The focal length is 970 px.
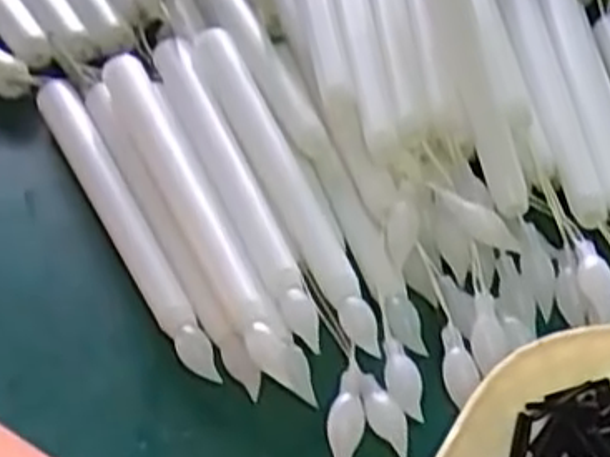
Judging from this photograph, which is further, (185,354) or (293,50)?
(293,50)

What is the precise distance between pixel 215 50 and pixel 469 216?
13.4cm

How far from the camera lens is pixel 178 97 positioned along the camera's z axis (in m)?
0.405

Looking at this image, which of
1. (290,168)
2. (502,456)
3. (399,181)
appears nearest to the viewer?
(502,456)

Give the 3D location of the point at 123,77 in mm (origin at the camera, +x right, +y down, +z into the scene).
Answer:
(-74, -61, 402)

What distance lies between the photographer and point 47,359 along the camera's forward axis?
32.4 centimetres

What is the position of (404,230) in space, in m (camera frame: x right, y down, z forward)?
(0.033, 0.001, 0.320)

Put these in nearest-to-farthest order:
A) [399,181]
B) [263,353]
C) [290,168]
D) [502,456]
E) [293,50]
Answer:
[502,456] → [263,353] → [399,181] → [290,168] → [293,50]

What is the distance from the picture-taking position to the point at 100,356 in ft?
1.056

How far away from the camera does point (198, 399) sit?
302mm

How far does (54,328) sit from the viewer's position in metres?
0.334

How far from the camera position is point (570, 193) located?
1.097 ft

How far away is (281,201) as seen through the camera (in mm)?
353

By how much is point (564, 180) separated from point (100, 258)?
17.1 centimetres

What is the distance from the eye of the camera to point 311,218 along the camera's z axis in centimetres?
34.2

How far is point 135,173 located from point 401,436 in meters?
0.155

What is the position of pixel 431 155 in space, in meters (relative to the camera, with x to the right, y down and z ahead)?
(0.046, -0.026, 0.352)

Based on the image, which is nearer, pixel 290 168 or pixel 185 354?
pixel 185 354

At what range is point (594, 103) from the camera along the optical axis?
1.190 ft

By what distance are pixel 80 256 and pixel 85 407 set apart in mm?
74

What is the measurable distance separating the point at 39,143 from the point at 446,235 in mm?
185

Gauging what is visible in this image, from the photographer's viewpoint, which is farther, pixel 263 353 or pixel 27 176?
pixel 27 176

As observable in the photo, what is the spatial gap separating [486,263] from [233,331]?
87 mm
